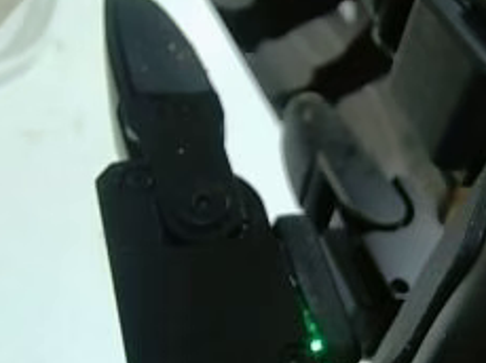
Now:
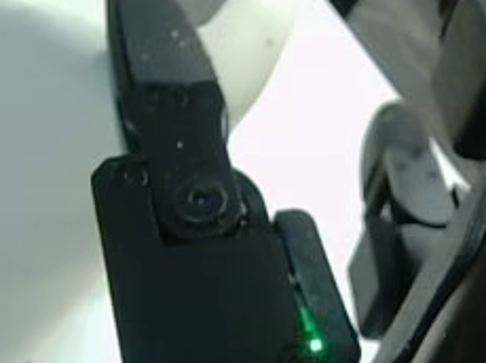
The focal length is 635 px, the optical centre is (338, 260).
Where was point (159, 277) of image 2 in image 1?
on the gripper
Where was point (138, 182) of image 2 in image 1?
on the gripper
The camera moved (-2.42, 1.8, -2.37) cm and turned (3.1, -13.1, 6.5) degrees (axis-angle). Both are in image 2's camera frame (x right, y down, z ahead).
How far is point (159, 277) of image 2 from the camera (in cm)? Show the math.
Same point in image 1: it moves with the camera, so can't triangulate
Estimated depth: about 7.6 cm
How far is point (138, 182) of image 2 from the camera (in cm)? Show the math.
Same point in image 1: it moves with the camera, so can't triangulate
Estimated depth: about 8.1 cm
